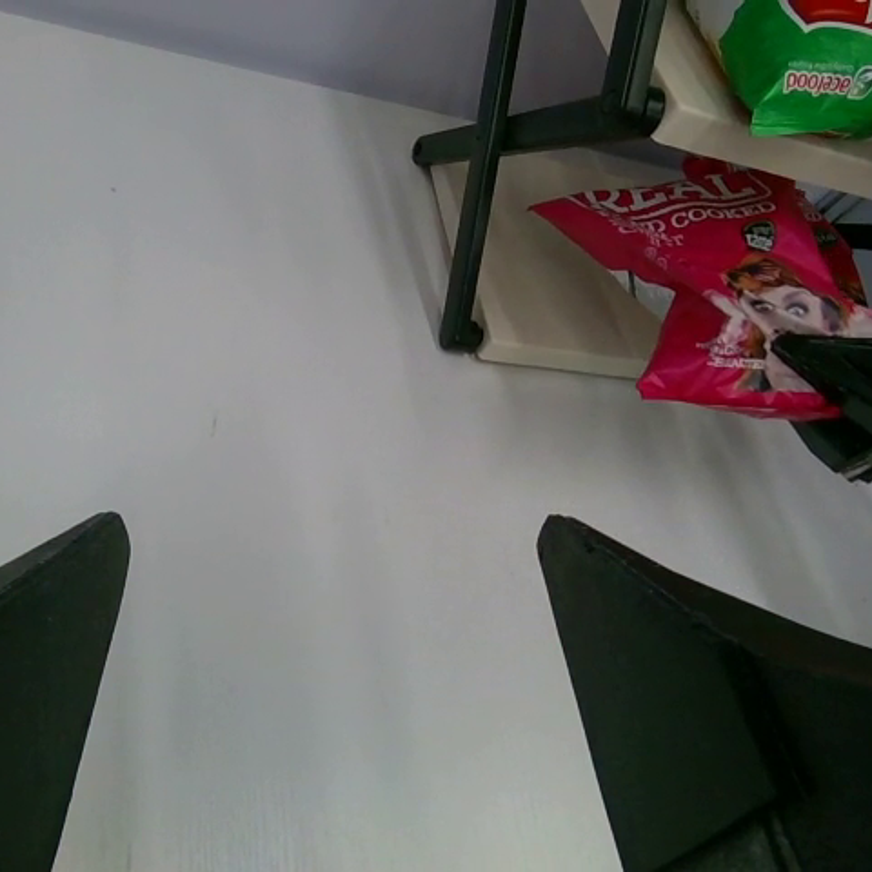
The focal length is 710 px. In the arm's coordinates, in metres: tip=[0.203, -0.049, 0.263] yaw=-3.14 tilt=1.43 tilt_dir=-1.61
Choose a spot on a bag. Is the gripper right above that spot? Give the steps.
Bag: at (722, 237)
Spot straight below the gripper: (179, 734)
Offset right in the image ≈ 0.282 m
Offset up in the image ≈ 0.291 m
Image right, in the arm's axes = (cos(yaw), sin(yaw)) = (cos(-3.14), sin(-3.14)) = (-1.000, -0.002)
Image up, in the arm's axes = (-sin(yaw), cos(yaw)) = (0.002, -1.000)
Move = offset right × image right + offset up × image up = 0.282 × (-1.000, -0.002) + 0.291 × (0.002, -1.000) = (-0.281, -0.292) m
Goal = tip + move = (0.203, -0.049) + (-0.281, -0.292) = (-0.078, -0.341) m
Distance to move = √((-0.281)² + (-0.292)²) = 0.405 m
Lined up (within 0.02 m)? 0.405 ≥ 0.02, so no
